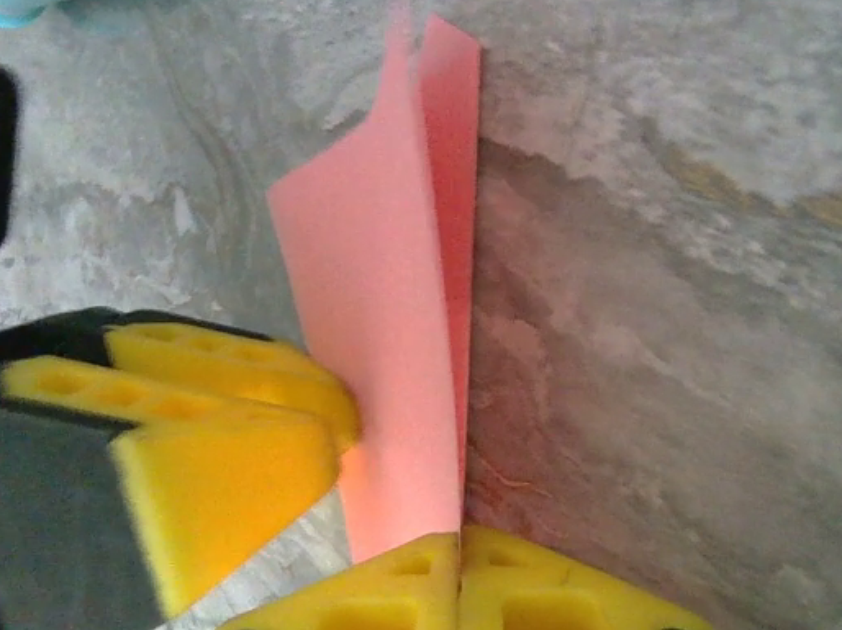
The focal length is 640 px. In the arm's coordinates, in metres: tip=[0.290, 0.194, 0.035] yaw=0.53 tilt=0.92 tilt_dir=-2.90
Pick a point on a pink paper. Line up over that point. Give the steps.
Pink paper: at (379, 269)
Spot straight below the gripper: (557, 514)
Offset right in the image ≈ -0.044 m
Offset up in the image ≈ 0.037 m
Image right, in the arm's axes = (cos(yaw), sin(yaw)) = (cos(0.53), sin(0.53)) = (0.863, 0.506)
Image up, in the arm's axes = (-sin(yaw), cos(yaw)) = (-0.506, 0.863)
Move = offset right × image right + offset up × image up = -0.044 × (0.863, 0.506) + 0.037 × (-0.506, 0.863) = (-0.057, 0.010) m
Goal = tip + move = (0.290, 0.194) + (-0.057, 0.010) = (0.233, 0.204) m
Length of the move = √((-0.057)² + 0.010²) = 0.058 m
Already lined up (within 0.02 m)? 0.058 ≥ 0.02, so no
